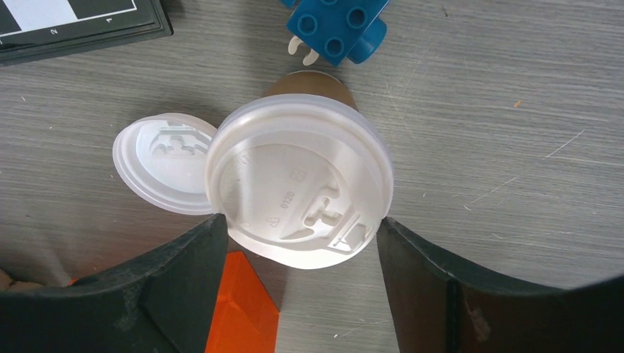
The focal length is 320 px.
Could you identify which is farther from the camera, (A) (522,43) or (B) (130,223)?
(B) (130,223)

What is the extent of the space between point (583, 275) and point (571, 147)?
6.44 inches

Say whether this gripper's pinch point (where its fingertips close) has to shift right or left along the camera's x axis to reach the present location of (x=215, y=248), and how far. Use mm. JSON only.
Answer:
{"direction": "left", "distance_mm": 34}

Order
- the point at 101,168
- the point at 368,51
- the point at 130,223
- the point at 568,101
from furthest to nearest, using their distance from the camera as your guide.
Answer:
the point at 130,223 → the point at 101,168 → the point at 568,101 → the point at 368,51

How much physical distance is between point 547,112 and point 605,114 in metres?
0.039

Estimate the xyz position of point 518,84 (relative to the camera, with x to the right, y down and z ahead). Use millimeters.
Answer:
(138, -63, 206)

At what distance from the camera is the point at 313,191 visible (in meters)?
0.133

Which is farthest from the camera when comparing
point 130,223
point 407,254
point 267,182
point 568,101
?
point 130,223

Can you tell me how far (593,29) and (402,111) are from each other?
0.116 m

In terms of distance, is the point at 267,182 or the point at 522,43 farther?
the point at 522,43

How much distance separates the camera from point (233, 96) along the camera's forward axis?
0.220 metres

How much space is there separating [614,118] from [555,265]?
15.6 centimetres

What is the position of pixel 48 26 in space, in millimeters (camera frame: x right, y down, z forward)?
(-147, -88, 179)

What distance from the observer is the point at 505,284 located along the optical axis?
0.066m

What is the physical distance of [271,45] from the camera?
199 mm

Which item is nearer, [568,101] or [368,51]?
[368,51]

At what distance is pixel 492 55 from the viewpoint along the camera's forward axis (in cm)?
19.7

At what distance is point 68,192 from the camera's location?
278 mm

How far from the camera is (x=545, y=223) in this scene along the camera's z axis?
10.82 inches

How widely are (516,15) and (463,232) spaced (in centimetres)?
17.7

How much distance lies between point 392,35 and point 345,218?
12.3cm

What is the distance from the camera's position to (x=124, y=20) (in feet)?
0.576

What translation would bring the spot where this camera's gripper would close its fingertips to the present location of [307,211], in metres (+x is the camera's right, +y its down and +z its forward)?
(0.003, -0.005, -0.011)

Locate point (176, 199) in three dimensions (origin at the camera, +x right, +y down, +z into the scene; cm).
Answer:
(-10.9, 1.6, 26.3)

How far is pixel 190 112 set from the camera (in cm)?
22.8

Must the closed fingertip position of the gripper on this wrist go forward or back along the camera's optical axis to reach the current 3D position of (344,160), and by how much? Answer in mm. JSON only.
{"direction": "back", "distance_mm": 24}

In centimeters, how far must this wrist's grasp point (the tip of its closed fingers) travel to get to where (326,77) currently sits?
10.0
